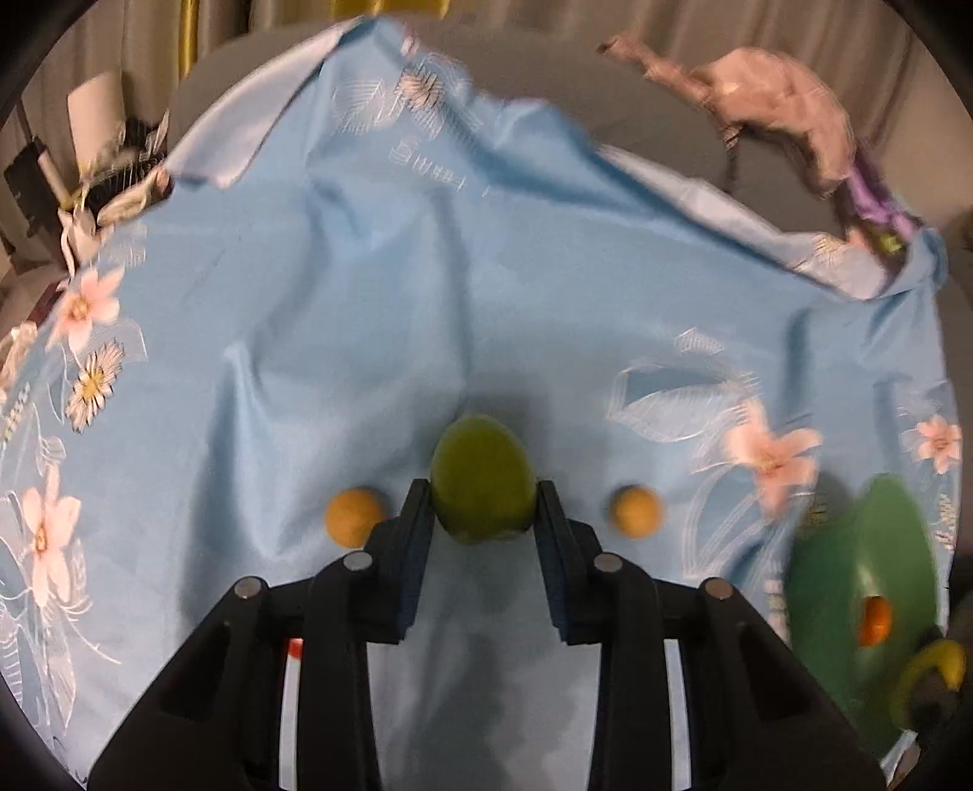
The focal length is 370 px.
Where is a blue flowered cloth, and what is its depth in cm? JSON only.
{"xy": [376, 251], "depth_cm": 23.3}
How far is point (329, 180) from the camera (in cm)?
25.3
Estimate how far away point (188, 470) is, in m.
0.12
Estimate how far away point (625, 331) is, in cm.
25.2
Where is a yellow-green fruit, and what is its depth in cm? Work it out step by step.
Position in the image: (481, 476)
Edge pixels: (431, 486), (531, 468)
Span in the image = √((531 - 431)² + (486 - 468)²) = 102 px
Actual span ≈ 3.0 cm
Distance from the camera = focal length × actual span / span in the image = 370 × 3.0 / 102 = 10.9 cm
